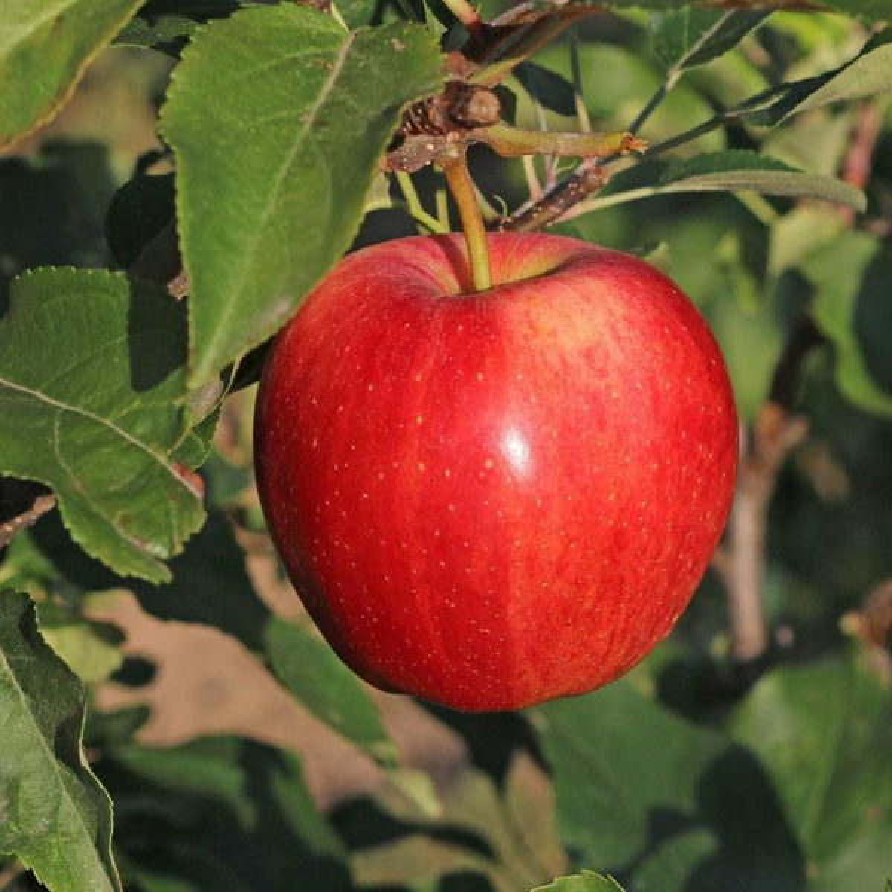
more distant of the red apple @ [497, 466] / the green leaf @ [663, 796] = green leaf
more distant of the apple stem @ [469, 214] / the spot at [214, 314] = apple stem @ [469, 214]
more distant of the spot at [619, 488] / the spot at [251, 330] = spot at [619, 488]
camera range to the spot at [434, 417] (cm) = 32.6
